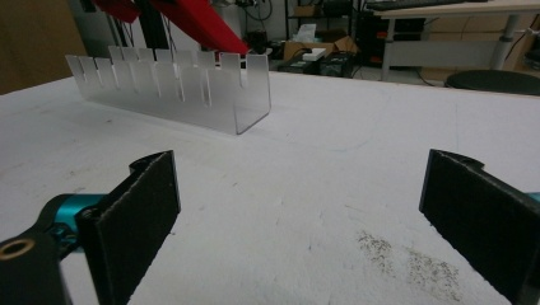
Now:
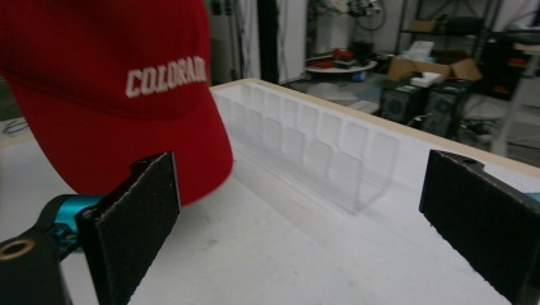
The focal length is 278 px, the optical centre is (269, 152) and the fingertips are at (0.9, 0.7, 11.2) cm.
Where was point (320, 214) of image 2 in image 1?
[204, 141]
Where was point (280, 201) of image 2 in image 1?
[162, 141]
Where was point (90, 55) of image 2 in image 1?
out of view
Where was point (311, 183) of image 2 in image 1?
[193, 119]
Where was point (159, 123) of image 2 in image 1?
out of view
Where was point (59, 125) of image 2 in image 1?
out of view
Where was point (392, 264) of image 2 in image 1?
[277, 161]
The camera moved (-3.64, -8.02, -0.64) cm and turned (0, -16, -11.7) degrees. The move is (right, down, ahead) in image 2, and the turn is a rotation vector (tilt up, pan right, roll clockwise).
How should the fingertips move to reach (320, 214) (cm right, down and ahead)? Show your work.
In image 1: (204, 141)
Lens distortion: small
Corrected for the turn = (204, 141) rotated by (0, 16, 11.7) degrees = (286, 136)
Shift in y = 136 − 214 = -78 px
Pixels from centre = 136 − 152 = -16 px
Depth = (focal length × move down − pixels from centre × move ahead) / shift = (278 × (-8.02) − (-16) × (-0.64)) / (-78) = (-2229.56 − 10.24) / (-78) = -2239.8 / (-78) = 28.7 cm
Right of the camera = (x − centre x) × depth / focal length = (320 − 269) × 28.7 / 278 = 5.3 cm
Down from the camera = (y − centre y) × depth / focal length = (214 − 152) × 28.7 / 278 = 6.4 cm
Offset = (right, down, depth) − fingertips = (5.3, 6.4, 28.7) − (0.9, 0.7, 11.2) = (4.4, 5.7, 17.5) cm
Is that point where the fingertips would close? no
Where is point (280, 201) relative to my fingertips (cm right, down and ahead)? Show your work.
In image 1: (162, 141)
Lens distortion: small
Corrected for the turn = (162, 141) rotated by (0, 16, 11.7) degrees = (248, 129)
Shift in y = 129 − 201 = -72 px
Pixels from centre = 129 − 152 = -23 px
Depth = (focal length × move down − pixels from centre × move ahead) / shift = (278 × (-8.02) − (-23) × (-0.64)) / (-72) = (-2229.56 − 14.72) / (-72) = -2244.28 / (-72) = 31.2 cm
Right of the camera = (x − centre x) × depth / focal length = (280 − 269) × 31.2 / 278 = 1.2 cm
Down from the camera = (y − centre y) × depth / focal length = (201 − 152) × 31.2 / 278 = 5.5 cm
Offset = (right, down, depth) − fingertips = (1.2, 5.5, 31.2) − (0.9, 0.7, 11.2) = (0.3, 4.8, 20.0) cm
Is that point where the fingertips would close? no
